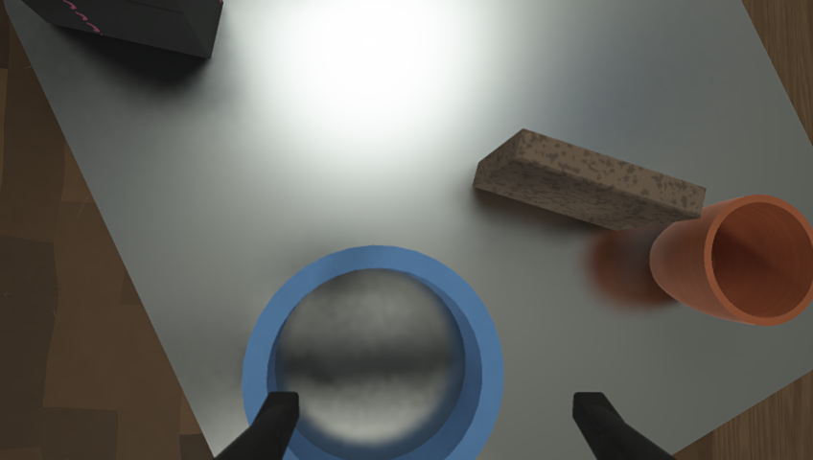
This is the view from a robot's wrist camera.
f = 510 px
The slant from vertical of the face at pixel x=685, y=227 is 7 degrees.
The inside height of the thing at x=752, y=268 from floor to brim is 4.0 cm.
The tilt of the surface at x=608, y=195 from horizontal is 90 degrees.
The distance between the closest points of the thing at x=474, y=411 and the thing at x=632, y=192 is 3.7 cm.
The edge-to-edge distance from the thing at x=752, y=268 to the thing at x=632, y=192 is 1.1 cm.
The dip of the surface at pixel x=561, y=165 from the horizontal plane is 1 degree.
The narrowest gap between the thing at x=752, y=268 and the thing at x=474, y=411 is 7.4 cm.
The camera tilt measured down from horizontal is 81 degrees.
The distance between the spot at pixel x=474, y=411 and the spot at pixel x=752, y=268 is 13.0 cm.
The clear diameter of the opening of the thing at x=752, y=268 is 4.1 cm.
